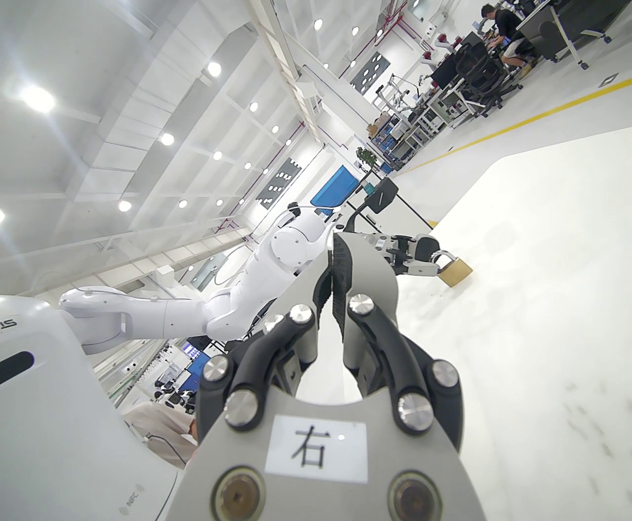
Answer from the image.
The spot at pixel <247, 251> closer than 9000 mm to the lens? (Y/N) Y
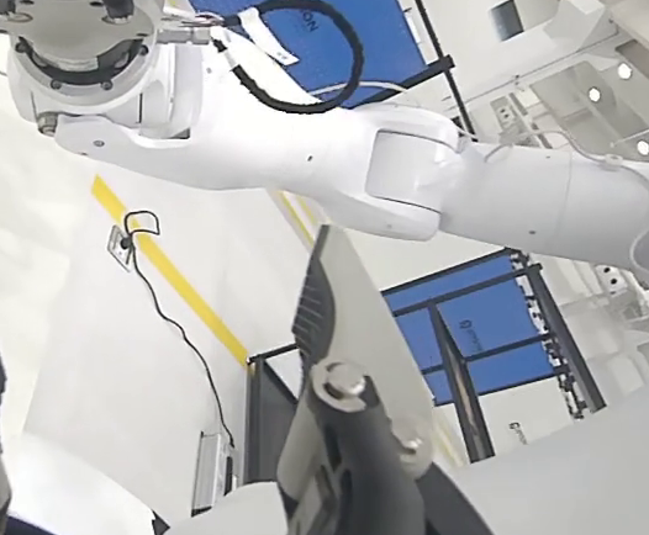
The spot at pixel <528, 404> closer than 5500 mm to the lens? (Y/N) Y
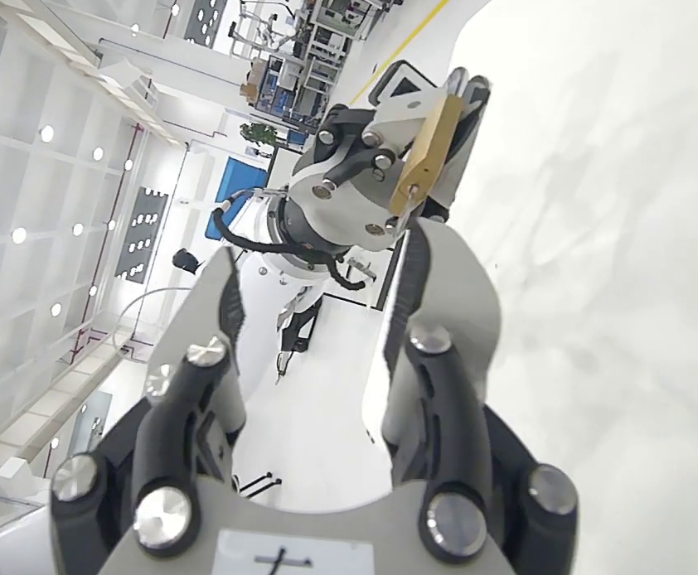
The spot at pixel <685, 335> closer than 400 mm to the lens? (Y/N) Y
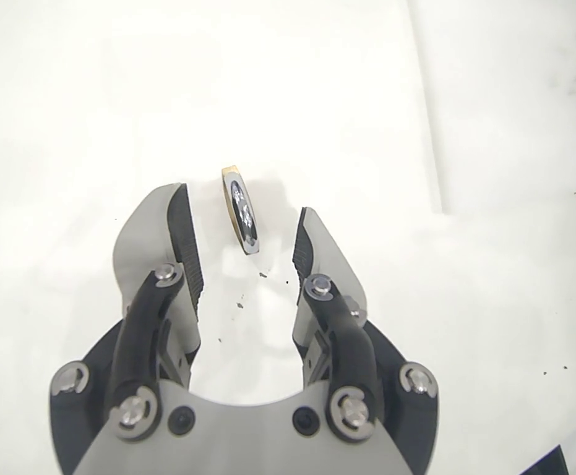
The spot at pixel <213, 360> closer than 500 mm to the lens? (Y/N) Y
